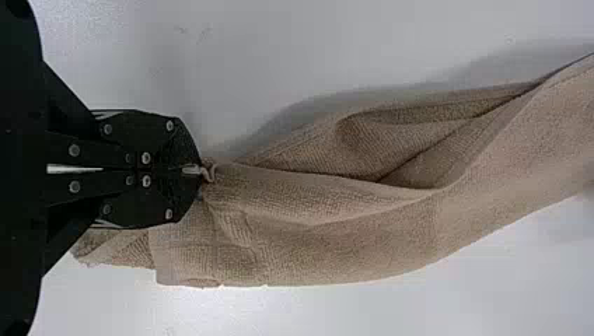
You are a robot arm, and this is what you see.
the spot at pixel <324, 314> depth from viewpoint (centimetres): 29.3
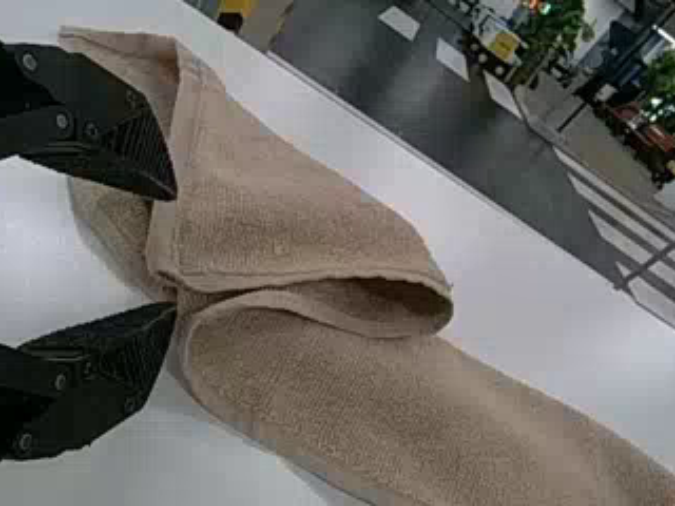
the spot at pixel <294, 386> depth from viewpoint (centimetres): 20.8
